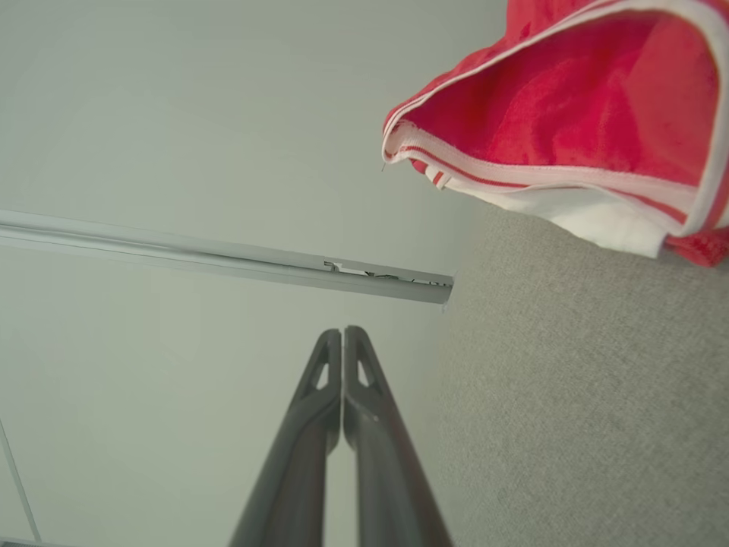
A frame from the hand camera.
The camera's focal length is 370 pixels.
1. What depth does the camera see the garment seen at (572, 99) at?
17.1 cm
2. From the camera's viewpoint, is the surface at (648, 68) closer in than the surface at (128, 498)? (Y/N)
Y
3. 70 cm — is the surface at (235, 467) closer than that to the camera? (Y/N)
N
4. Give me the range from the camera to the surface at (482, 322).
32.9 cm
